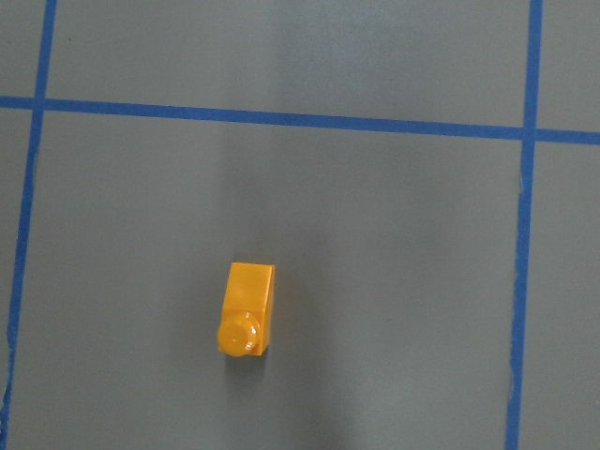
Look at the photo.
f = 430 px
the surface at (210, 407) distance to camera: 343 millimetres
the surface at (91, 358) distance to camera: 350 millimetres
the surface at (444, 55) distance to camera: 348 millimetres
